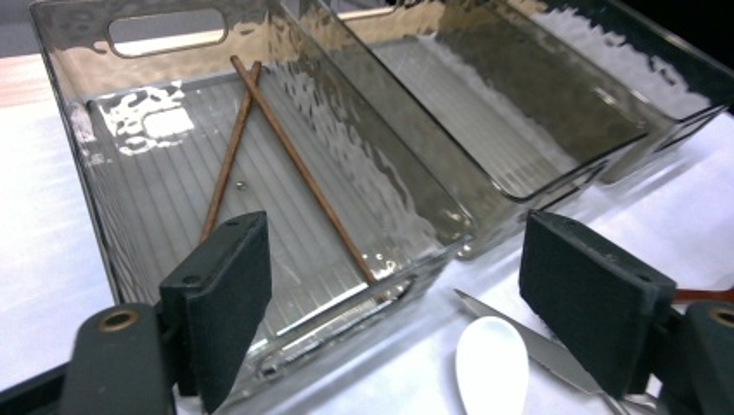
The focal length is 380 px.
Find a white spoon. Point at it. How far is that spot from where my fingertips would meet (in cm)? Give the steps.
Where the fingertips would meet: pixel (398, 232), depth ≈ 11.4 cm
White spoon: pixel (492, 374), depth ≈ 21.3 cm
Forward = object depth - fingertip depth = 21.3 - 11.4 = 9.9 cm
Right of the fingertips ≈ 6.2 cm
Down from the fingertips ≈ 8.8 cm
Total distance = √(forward² + right² + down²) = √(9.9² + 6.2² + 8.8²) = 14.6 cm
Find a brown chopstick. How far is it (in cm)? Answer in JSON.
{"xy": [279, 130], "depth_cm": 29.0}
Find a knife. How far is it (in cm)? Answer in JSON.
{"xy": [549, 353], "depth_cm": 22.9}
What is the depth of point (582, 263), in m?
0.078
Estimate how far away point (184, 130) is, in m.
0.288
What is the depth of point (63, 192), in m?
0.239
